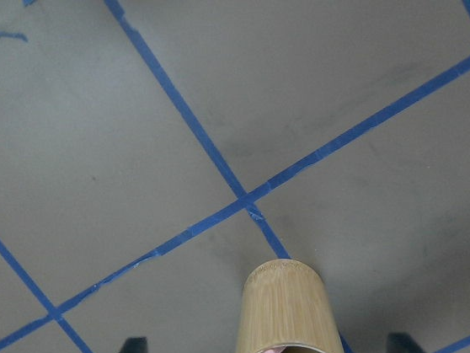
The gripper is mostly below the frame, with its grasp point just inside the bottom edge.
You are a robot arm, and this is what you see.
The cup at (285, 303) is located 6 in from the end effector's fingertips.
